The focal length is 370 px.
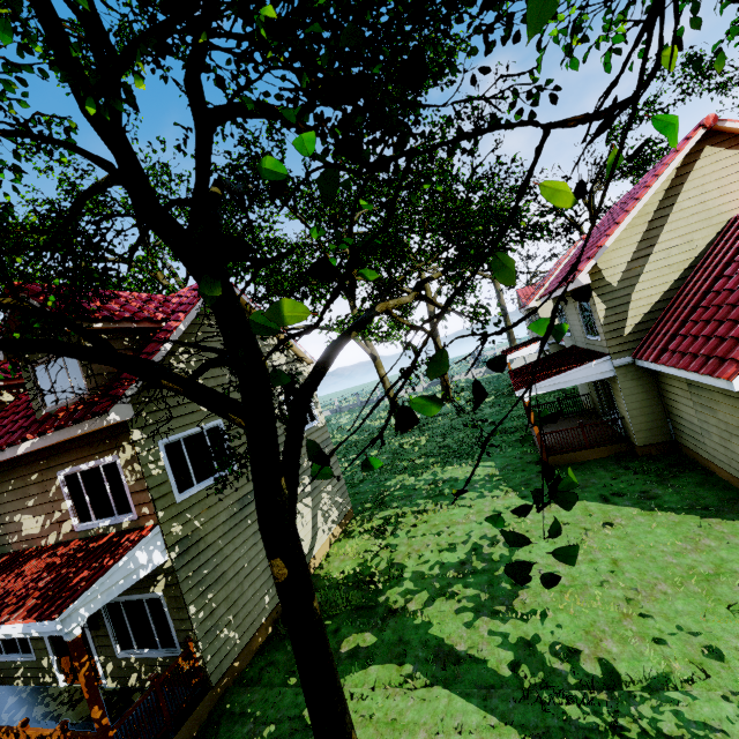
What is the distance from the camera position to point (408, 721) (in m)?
5.98

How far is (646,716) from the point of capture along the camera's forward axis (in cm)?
503

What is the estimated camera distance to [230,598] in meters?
8.51

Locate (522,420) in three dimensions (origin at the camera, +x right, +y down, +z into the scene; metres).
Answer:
(8.71, 2.92, 21.03)

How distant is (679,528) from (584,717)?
211 inches

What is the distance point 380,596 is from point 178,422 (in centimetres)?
660

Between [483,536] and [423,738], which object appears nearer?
[423,738]

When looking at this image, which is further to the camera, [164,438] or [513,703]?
[164,438]

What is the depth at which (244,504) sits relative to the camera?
970 centimetres

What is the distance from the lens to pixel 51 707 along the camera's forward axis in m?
8.45

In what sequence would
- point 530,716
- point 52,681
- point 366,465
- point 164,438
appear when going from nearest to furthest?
point 366,465 → point 530,716 → point 164,438 → point 52,681

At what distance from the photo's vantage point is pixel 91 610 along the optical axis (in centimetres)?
605

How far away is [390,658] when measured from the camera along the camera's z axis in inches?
290

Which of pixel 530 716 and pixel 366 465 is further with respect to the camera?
pixel 530 716

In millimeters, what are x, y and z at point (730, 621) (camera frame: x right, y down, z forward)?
(5821, 4070, 5961)

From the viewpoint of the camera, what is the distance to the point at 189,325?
31.9 feet

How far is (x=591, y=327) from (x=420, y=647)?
39.5ft

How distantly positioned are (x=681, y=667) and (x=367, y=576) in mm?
6938

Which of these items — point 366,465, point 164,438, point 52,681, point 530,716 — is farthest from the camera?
point 52,681

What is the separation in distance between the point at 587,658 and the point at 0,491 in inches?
512

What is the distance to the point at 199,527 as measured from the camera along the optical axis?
829 cm

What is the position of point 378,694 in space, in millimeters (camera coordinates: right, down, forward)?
(155, 5814, 6609)

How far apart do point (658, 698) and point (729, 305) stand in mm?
8157
